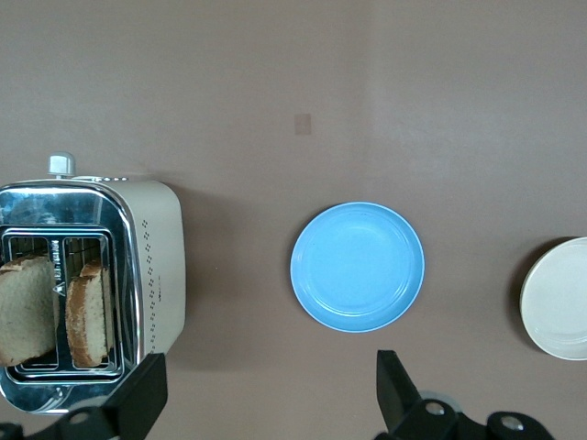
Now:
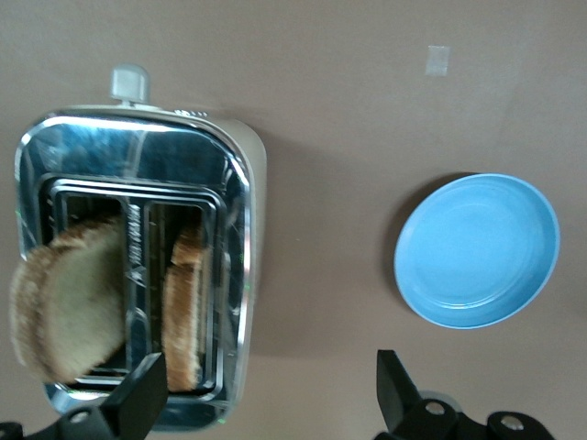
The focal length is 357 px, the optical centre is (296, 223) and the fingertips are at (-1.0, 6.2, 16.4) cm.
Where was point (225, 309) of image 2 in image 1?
[119, 308]
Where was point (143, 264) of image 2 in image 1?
[63, 280]
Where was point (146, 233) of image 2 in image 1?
[63, 258]
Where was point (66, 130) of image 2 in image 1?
[9, 196]
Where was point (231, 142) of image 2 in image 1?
[117, 195]
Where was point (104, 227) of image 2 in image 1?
[38, 258]
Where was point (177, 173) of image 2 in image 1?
[80, 217]
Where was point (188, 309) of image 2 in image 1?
[82, 303]
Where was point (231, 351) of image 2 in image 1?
[130, 342]
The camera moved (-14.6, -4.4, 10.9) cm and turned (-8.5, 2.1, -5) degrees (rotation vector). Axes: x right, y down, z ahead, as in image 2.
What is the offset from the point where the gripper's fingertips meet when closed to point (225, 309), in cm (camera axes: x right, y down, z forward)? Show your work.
Match in image 1: (119, 308)
Lens distortion: small
Corrected for the turn = (119, 308) rotated by (8.5, -2.1, 5) degrees = (102, 239)
Disparity in x = 102 - 225 = -123 px
Pixels from centre = 102 - 296 = -194 px
Depth = (focal length * move right - pixels from centre * move ahead) / disparity = (357 * (-14.6) - (-194) * 10.9) / (-123) = (-5212.2 - (-2114.6)) / (-123) = -3097.6 / (-123) = 25.2 cm
Right of the camera = (x - centre x) * depth / focal length = (225 - 296) * 25.2 / 357 = -5.0 cm
Down from the camera = (y - centre y) * depth / focal length = (309 - 223) * 25.2 / 357 = 6.1 cm
Offset = (right, down, depth) - fingertips = (-5.0, 6.1, 25.2) - (-1.0, 6.2, 16.4) = (-4.0, -0.1, 8.8) cm
Between the fingers? no
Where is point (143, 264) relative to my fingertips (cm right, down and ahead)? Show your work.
Match in image 1: (63, 280)
Lens distortion: small
Corrected for the turn = (63, 280) rotated by (8.5, -2.1, 5) degrees = (44, 206)
Disparity in x = 44 - 143 = -99 px
Pixels from centre = 44 - 296 = -252 px
Depth = (focal length * move right - pixels from centre * move ahead) / disparity = (357 * (-14.6) - (-252) * 10.9) / (-99) = (-5212.2 - (-2746.8)) / (-99) = -2465.4 / (-99) = 24.9 cm
Right of the camera = (x - centre x) * depth / focal length = (143 - 296) * 24.9 / 357 = -10.7 cm
Down from the camera = (y - centre y) * depth / focal length = (264 - 223) * 24.9 / 357 = 2.9 cm
Offset = (right, down, depth) - fingertips = (-10.7, 2.9, 24.9) - (-1.0, 6.2, 16.4) = (-9.7, -3.3, 8.5) cm
Between the fingers? no
